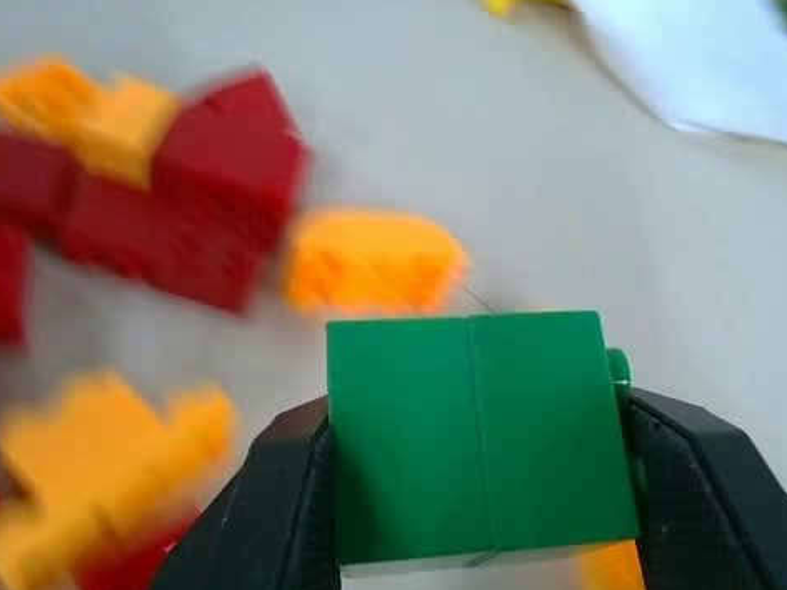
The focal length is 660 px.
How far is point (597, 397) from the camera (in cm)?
9.3
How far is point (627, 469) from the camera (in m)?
0.09
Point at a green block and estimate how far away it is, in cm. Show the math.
Location: (479, 432)
Opposite edges: (476, 317), (487, 557)
Size in pixels = √((487 - 476)² + (557 - 317)²) = 240 px
True size ≈ 3.3 cm
Depth = focal length · true size / size in pixels = 660 · 3.3 / 240 = 9.1 cm
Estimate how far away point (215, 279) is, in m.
0.20
